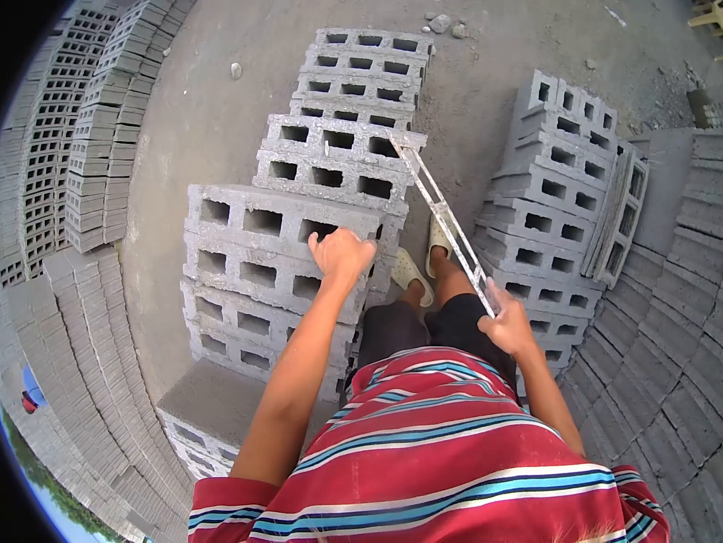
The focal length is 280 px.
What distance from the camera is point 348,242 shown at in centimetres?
41.3

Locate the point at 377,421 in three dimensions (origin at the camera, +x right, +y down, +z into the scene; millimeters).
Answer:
(10, 121, 203)

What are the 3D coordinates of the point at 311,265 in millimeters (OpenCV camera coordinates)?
(-87, -10, 479)

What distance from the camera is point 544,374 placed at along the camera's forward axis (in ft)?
0.996

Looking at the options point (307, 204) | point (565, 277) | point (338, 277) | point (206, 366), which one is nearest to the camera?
point (338, 277)

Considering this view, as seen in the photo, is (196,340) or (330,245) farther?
(196,340)

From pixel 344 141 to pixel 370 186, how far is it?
0.757 feet

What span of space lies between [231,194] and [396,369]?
1.370 feet

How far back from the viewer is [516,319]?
13.24 inches

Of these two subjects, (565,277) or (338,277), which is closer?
(338,277)

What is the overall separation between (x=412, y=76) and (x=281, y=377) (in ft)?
2.829

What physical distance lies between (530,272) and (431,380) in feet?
1.785

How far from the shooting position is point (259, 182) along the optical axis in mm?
661

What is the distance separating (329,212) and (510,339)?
0.334 metres

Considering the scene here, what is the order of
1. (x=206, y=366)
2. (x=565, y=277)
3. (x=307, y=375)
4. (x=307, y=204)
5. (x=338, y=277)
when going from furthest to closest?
(x=565, y=277), (x=206, y=366), (x=307, y=204), (x=338, y=277), (x=307, y=375)

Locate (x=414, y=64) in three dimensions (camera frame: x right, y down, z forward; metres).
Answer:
(0.137, -0.651, 0.683)

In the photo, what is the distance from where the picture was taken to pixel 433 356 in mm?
385

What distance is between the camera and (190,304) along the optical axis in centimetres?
54.6

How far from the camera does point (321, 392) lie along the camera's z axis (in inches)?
22.33

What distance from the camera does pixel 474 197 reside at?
102.9cm

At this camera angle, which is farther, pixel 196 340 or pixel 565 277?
pixel 565 277

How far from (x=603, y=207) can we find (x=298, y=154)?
0.855m

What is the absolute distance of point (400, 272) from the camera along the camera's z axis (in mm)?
1118
